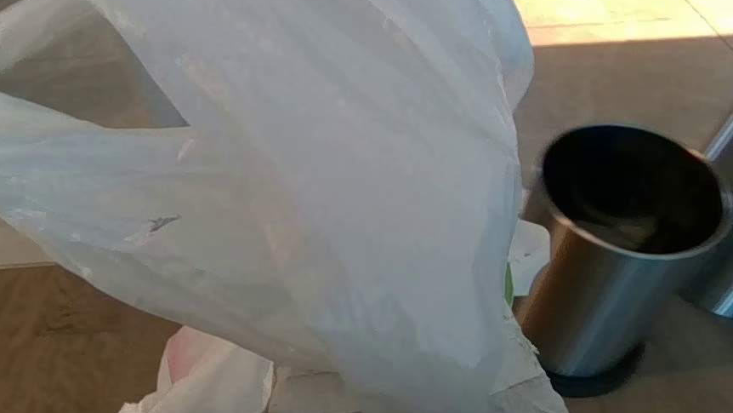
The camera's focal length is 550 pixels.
Question: What's the spatial distance between the spot at (689, 407) and the steel bin at (615, 249) (meters)?
Answer: 0.369

Question: the depth at the steel bin at (615, 249) (meters)?
Answer: 0.542

Question: Tell me how far into the scene the spot at (53, 382) sits, measured from the camera. Use meters.
Answer: 0.767

Question: Could you estimate how far the spot at (712, 94) is from the camera (meters)?
Answer: 1.190

Question: Where along the depth axis is the spot at (120, 372), counting from the camera (meters)?
Answer: 0.778

Question: Give me the range from the camera to the spot at (56, 324). Use meters.
Answer: 0.827

Question: Find the distance between the spot at (86, 306) and the camera. Use meters.
Answer: 0.847

